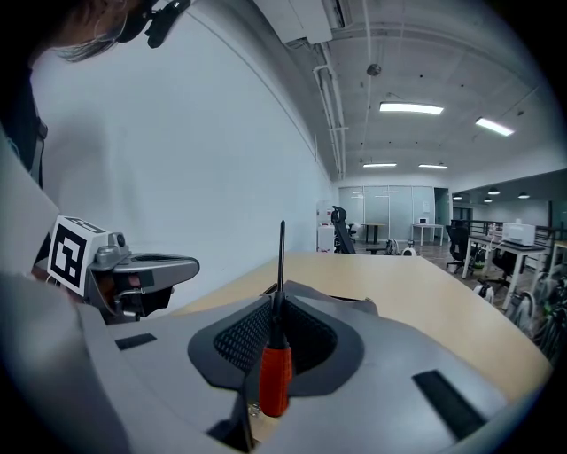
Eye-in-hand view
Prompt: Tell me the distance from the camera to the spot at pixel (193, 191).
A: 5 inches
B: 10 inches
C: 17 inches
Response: C

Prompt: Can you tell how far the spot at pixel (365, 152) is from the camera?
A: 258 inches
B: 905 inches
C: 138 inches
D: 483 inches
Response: C

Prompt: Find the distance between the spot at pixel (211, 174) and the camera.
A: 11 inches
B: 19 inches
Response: B

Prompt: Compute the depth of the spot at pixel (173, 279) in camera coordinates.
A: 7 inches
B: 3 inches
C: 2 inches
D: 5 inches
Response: D

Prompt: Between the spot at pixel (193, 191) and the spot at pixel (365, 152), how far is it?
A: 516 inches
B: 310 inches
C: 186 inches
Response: C

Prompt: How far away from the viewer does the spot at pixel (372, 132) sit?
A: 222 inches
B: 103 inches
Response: B

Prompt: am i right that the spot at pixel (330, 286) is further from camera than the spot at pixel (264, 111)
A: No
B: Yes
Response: A

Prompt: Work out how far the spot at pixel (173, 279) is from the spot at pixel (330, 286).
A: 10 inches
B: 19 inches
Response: B

